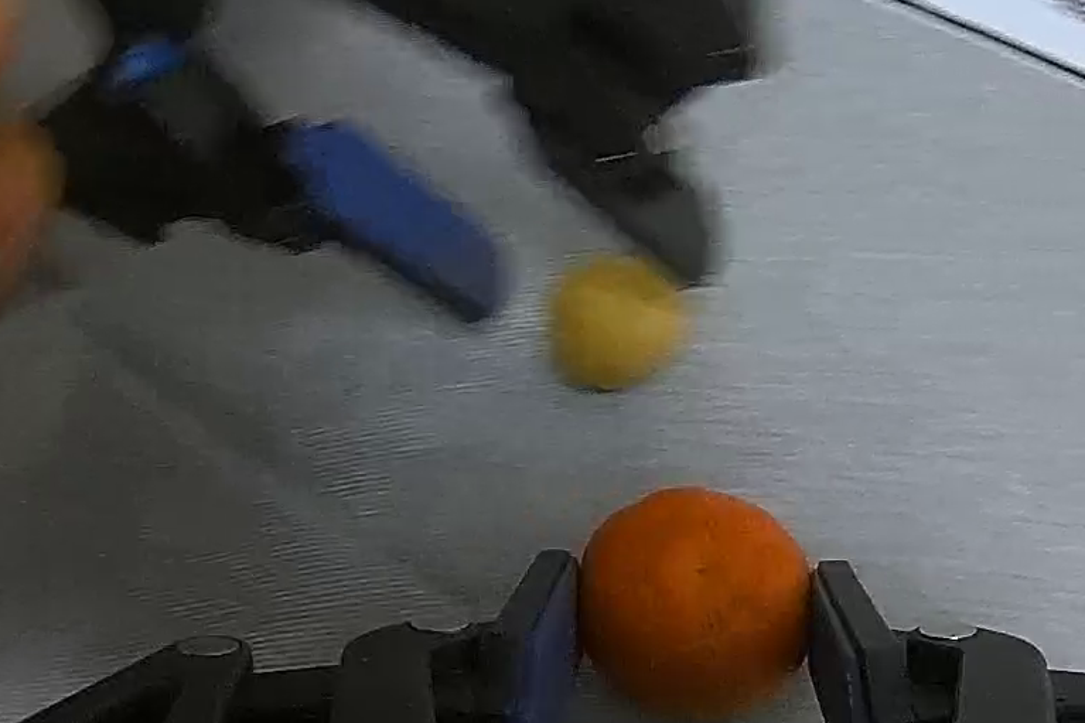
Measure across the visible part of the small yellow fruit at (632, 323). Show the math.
Real span ≈ 2.6 cm
Endpoints: (550, 323), (688, 323)
Span in the image = 688 - 550 = 138 px
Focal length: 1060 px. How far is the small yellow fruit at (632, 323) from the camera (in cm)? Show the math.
Distance from the camera = focal length * real span / span in the image = 1060 * 2.6 / 138 = 20.0 cm
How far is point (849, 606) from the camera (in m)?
0.13
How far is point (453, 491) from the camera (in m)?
0.20
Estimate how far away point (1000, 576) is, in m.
0.19
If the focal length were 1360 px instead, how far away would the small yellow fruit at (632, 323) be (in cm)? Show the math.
Distance from the camera = focal length * real span / span in the image = 1360 * 2.6 / 138 = 25.6 cm
